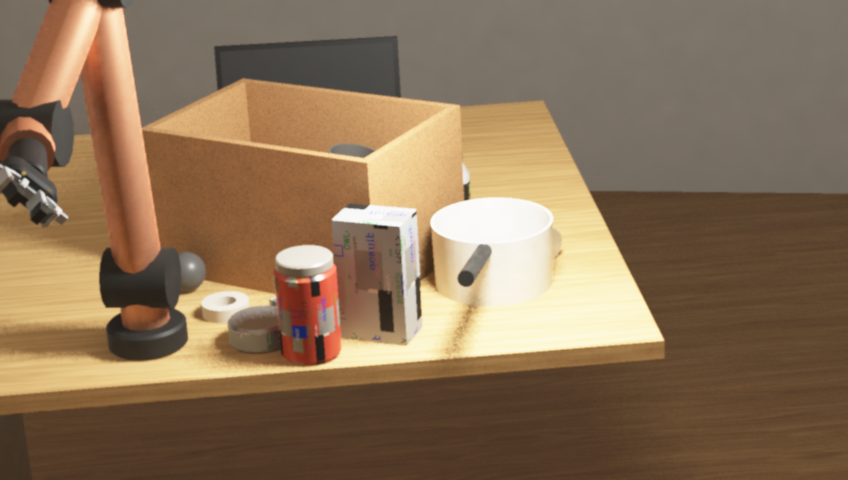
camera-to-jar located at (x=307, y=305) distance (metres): 2.22
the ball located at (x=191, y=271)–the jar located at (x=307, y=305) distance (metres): 0.31
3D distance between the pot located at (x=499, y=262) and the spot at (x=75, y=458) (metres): 1.55
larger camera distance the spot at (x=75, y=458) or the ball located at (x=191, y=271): spot at (x=75, y=458)
